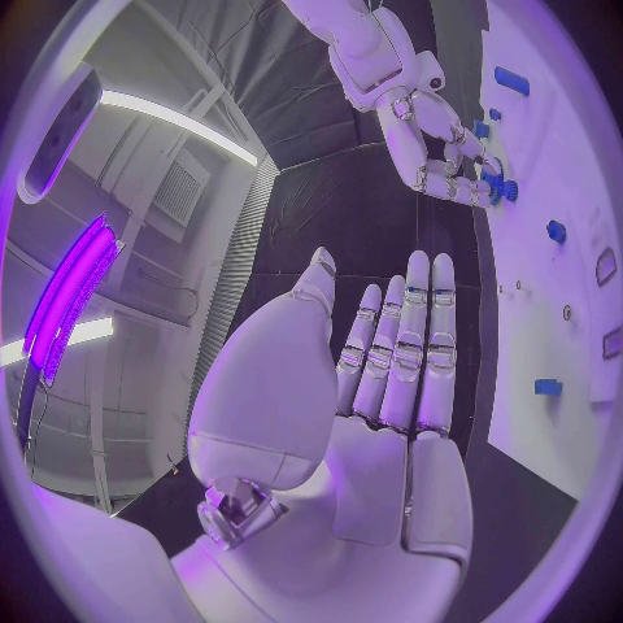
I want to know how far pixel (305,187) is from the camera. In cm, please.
109.2 cm
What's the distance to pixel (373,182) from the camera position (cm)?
85.6 cm
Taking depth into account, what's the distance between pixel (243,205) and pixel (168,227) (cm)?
97.7 cm
